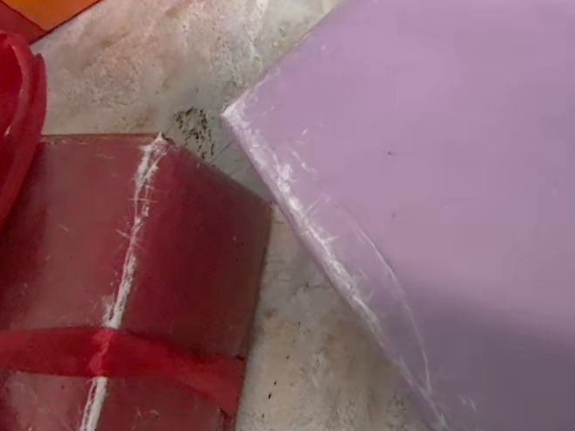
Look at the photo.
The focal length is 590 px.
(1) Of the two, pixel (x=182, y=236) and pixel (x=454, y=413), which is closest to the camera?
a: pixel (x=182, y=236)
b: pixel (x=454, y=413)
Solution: b
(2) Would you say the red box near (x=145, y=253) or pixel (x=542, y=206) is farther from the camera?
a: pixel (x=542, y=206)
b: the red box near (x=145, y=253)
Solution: b
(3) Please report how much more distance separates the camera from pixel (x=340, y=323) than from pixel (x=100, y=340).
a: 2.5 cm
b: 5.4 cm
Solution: b
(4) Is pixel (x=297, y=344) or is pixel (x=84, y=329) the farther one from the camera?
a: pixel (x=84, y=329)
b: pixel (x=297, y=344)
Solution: b
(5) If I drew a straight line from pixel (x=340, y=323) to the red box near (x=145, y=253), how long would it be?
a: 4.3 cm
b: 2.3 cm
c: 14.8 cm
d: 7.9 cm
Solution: d
